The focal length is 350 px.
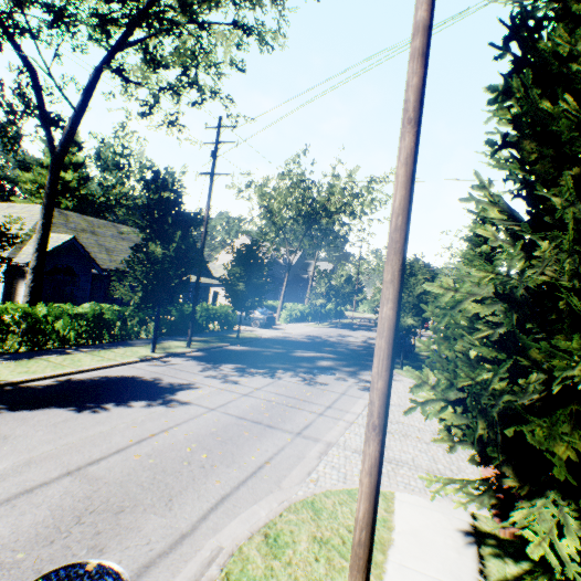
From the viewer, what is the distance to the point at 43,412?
9092mm

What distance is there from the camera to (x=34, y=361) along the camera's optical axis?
1293 cm

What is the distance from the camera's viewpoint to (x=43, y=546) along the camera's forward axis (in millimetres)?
4962

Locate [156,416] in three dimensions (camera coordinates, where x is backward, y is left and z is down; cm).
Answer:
(-949, 342, 323)

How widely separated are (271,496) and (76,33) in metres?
22.4

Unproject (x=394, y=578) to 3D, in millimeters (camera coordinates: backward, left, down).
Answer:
(-4784, -1401, 3797)

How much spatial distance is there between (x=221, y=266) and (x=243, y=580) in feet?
150

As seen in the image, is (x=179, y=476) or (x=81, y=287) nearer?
(x=179, y=476)

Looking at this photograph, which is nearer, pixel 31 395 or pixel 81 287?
pixel 31 395

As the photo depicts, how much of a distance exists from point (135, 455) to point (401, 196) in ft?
23.5

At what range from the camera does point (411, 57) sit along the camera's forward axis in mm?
3546

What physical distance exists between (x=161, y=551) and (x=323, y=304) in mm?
33122

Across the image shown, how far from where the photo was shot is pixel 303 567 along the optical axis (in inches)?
191

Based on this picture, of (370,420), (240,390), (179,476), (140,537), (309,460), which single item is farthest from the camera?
(240,390)

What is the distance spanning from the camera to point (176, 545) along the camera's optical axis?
5200 millimetres

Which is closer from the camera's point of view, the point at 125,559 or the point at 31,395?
the point at 125,559

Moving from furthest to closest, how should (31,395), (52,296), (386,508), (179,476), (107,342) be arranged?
(52,296) > (107,342) > (31,395) > (179,476) > (386,508)

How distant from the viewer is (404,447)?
9.02 meters

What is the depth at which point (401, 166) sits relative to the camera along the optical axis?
3.53m

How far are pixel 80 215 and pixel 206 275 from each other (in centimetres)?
1229

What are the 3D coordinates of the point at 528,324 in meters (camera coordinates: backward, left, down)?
(-4.25, -2.97, 0.41)

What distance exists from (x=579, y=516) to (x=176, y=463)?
6524mm

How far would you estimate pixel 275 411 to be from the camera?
10.8 metres
